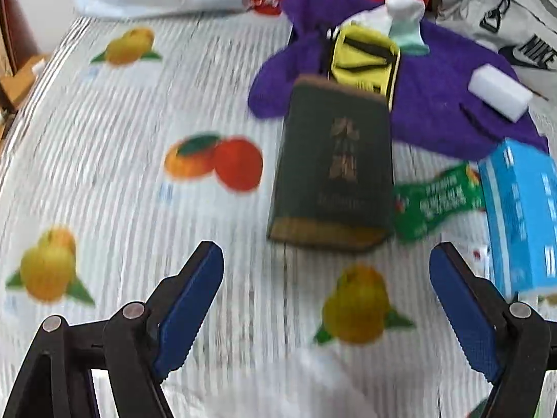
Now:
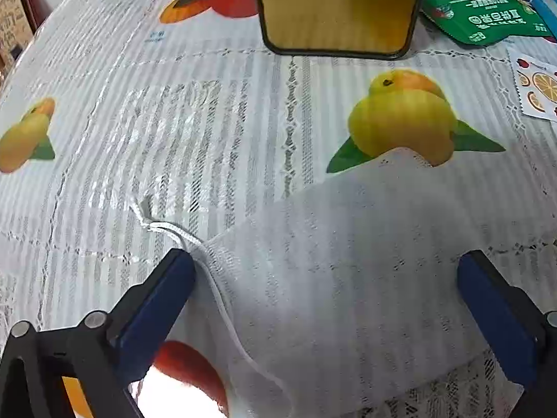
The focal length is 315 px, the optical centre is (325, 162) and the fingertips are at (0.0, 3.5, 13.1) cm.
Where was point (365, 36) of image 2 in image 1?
[339, 235]
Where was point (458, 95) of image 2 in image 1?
[395, 282]
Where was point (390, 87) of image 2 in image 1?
[351, 281]
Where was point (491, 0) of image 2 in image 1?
[443, 181]
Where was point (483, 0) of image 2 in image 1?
[437, 182]
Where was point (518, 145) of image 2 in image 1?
[426, 321]
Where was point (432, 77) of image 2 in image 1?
[380, 269]
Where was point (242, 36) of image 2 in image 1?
[245, 219]
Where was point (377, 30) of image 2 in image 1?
[349, 231]
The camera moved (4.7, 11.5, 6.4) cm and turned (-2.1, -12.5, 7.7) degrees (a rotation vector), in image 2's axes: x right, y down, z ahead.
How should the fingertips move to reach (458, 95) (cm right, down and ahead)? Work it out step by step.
Same point in image 1: (395, 282)
Lens distortion: too large to triangulate
Depth by eye ≈ 15.6 cm
Right of the camera ≈ 7.1 cm
Down from the camera ≈ -3.6 cm
Offset = (right, down, depth) − fingertips = (7.1, -3.6, 15.6) − (0.0, 3.5, 13.1) = (7.1, -7.1, 2.5) cm
Would the fingertips close on that exact spot? no
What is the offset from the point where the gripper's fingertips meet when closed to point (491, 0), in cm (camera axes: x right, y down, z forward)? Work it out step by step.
Same point in image 1: (443, 181)
Lens distortion: too large to triangulate
Depth by eye ≈ 19.8 cm
Right of the camera ≈ 13.0 cm
Down from the camera ≈ -12.7 cm
Offset = (right, down, depth) − fingertips = (13.0, -12.7, 19.8) − (0.0, 3.5, 13.1) = (13.0, -16.2, 6.7) cm
Would the fingertips close on that exact spot? no
